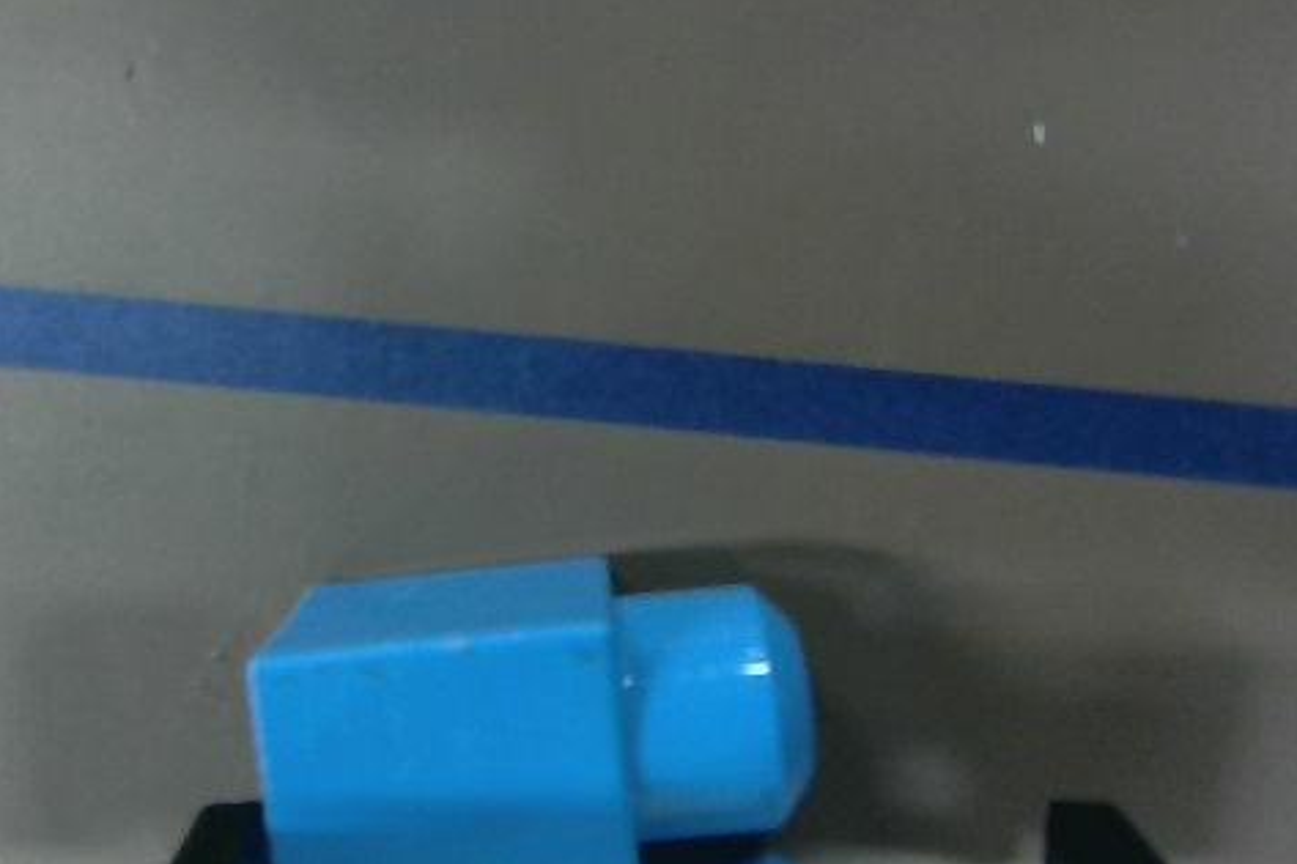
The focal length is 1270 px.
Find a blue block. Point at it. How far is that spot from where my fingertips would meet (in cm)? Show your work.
Where the fingertips would meet: at (667, 829), depth ≈ 16.0 cm
Blue block: at (481, 739), depth ≈ 13.0 cm
Forward = object depth - fingertip depth = 13.0 - 16.0 = -3.0 cm
Right of the fingertips ≈ -2.1 cm
Down from the fingertips ≈ -2.0 cm
Total distance = sqrt(forward^2 + right^2 + down^2) = sqrt((-3.0)^2 + (-2.1)^2 + (-2.0)^2) = 4.2 cm
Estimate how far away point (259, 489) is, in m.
0.160
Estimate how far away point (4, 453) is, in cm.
16.0
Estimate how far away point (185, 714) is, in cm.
16.2
